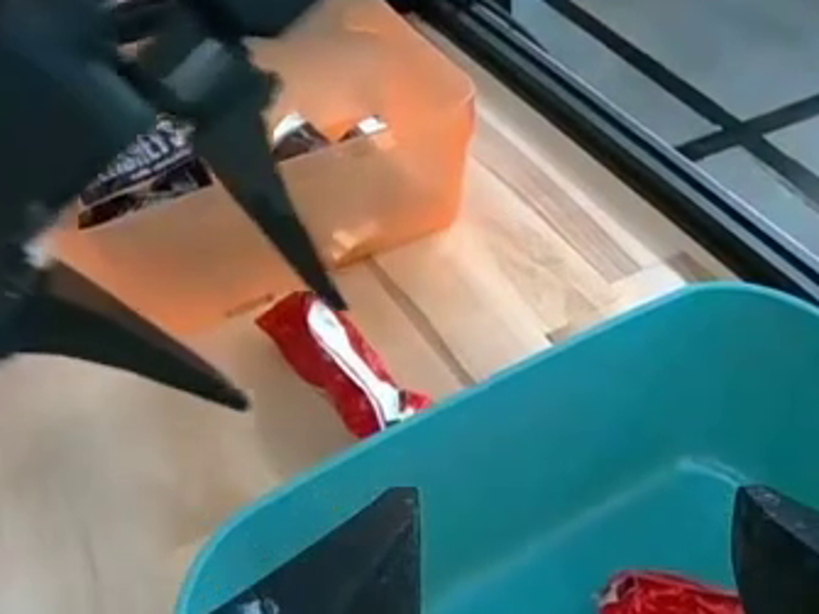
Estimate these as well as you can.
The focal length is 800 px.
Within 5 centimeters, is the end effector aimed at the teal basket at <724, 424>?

No

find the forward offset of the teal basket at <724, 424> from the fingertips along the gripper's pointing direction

About 16.7 centimeters.

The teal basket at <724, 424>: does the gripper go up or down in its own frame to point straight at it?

Down.

